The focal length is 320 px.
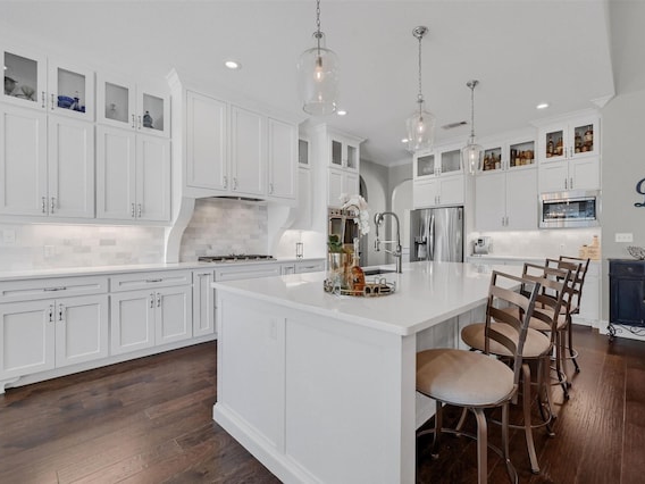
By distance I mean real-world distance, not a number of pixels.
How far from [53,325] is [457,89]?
14.7 feet

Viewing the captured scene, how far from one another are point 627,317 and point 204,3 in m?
5.17

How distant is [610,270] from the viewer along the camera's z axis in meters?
3.68

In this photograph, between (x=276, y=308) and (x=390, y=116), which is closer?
(x=276, y=308)

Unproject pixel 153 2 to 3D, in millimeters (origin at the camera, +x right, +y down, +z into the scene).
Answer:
(-1200, -1706, 2313)

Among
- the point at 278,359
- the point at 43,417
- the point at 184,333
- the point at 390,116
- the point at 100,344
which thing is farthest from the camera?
the point at 390,116

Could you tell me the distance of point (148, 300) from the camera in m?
3.19

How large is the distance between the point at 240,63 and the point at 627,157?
4586 millimetres

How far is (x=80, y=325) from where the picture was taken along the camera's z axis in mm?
2810

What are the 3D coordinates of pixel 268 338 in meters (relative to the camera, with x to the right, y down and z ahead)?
(-0.28, 0.51, 1.70)

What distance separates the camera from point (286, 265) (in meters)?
4.34

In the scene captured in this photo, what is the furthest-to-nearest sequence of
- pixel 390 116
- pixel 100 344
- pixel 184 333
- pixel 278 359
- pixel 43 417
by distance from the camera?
pixel 390 116 > pixel 184 333 > pixel 100 344 > pixel 43 417 > pixel 278 359

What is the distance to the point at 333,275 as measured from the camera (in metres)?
1.73

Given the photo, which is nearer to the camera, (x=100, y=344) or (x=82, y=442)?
(x=82, y=442)

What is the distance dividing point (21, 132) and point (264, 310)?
2.78 meters

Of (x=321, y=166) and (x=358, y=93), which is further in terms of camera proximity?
(x=321, y=166)

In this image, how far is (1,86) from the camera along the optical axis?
268 centimetres

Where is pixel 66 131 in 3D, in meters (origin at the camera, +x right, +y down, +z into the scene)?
(-2.32, -1.01, 2.97)

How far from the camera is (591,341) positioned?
356cm

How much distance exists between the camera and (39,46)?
283 cm

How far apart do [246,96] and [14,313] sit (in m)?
3.02

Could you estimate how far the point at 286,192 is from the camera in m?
4.49

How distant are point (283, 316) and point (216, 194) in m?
2.60
